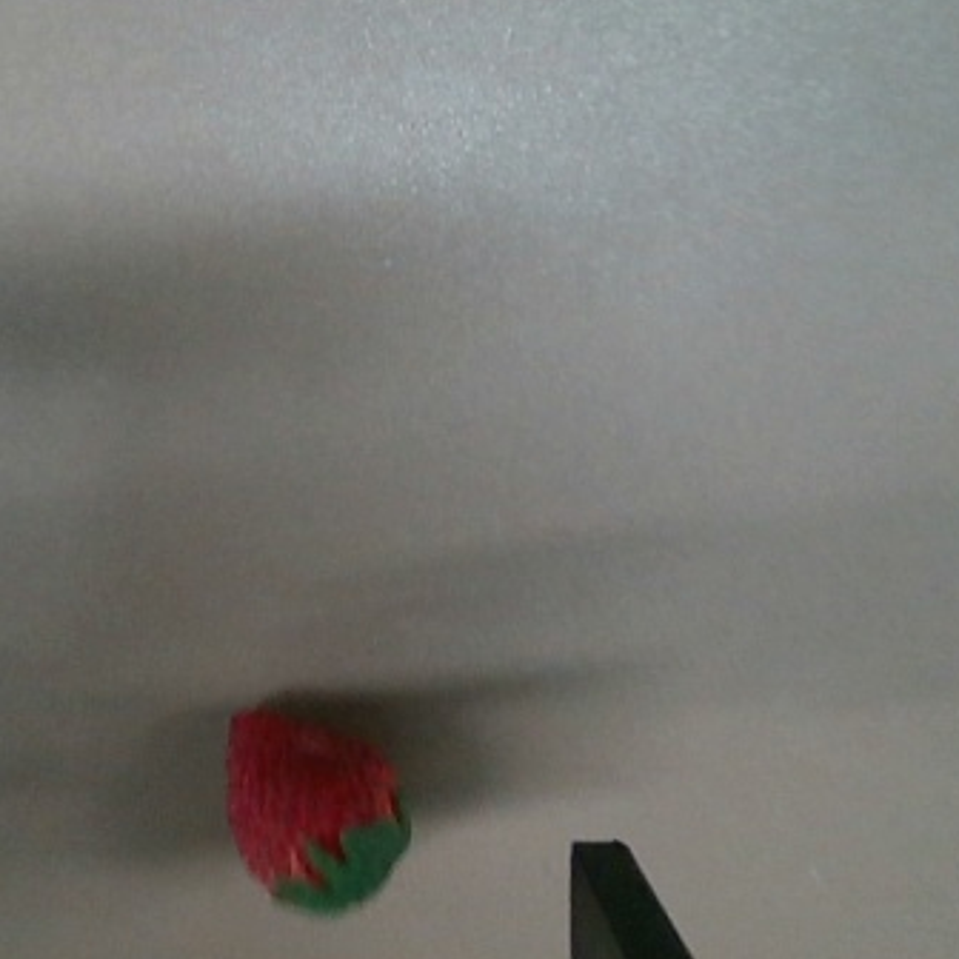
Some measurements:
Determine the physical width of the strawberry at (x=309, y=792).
around 3.2 cm
